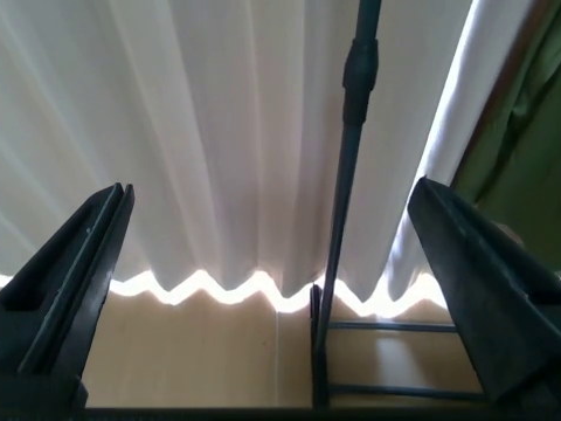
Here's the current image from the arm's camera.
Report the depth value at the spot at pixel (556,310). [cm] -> It's 10.5cm away.
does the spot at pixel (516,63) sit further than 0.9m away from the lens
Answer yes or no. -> No
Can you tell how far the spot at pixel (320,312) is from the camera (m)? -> About 0.816m.
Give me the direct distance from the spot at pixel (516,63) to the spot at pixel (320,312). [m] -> Around 0.546m.
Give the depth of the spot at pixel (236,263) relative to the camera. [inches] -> I'd say 40.6in.
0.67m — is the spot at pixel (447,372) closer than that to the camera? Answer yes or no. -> No
